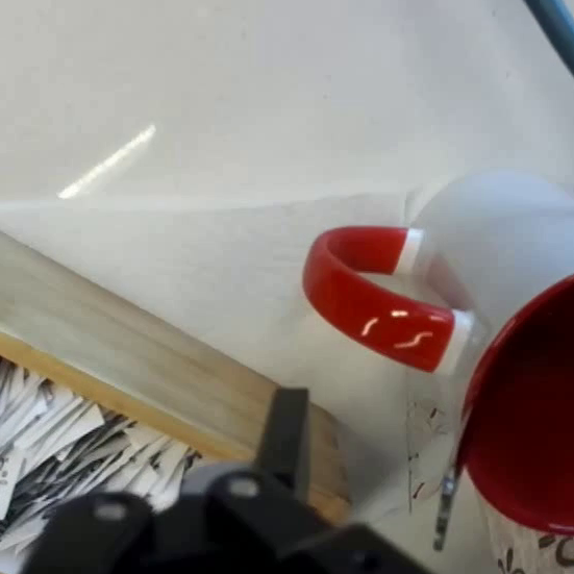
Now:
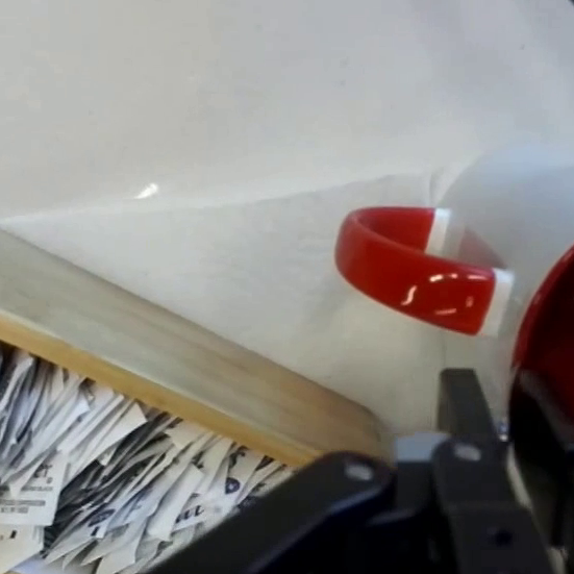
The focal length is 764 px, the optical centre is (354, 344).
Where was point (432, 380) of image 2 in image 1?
[395, 395]
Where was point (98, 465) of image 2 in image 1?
[54, 460]
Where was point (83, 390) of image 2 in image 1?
[43, 389]
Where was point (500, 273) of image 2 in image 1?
[460, 315]
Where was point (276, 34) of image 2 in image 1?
[261, 43]
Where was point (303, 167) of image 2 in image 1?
[280, 175]
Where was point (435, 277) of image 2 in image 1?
[397, 312]
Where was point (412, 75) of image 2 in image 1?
[394, 93]
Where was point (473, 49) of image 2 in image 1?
[458, 72]
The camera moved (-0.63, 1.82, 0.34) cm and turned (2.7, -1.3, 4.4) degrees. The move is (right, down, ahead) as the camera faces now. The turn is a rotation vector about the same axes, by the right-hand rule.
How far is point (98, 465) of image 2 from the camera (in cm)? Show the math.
Match in image 1: (54, 460)
Lens distortion: small
Without the rotation = (54, 460) rotated by (-2.7, 1.3, -4.4) degrees = (82, 518)
Shift in y = 518 - 465 = 53 px
Pixels from centre = 518 - 344 = 174 px
Depth = (focal length * move down - pixels from centre * move ahead) / shift = (764 * 1.82 - 174 * 0.34) / 53 = (1390.48 - 59.16) / 53 = 1331.32 / 53 = 25.1 cm
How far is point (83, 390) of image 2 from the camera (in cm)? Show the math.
Match in image 1: (43, 389)
Lens distortion: small
Without the rotation = (43, 389) rotated by (-2.7, 1.3, -4.4) degrees = (67, 448)
Shift in y = 448 - 390 = 58 px
Pixels from centre = 448 - 344 = 104 px
Depth = (focal length * move down - pixels from centre * move ahead) / shift = (764 * 1.82 - 104 * 0.34) / 58 = (1390.48 - 35.36) / 58 = 1355.12 / 58 = 23.4 cm
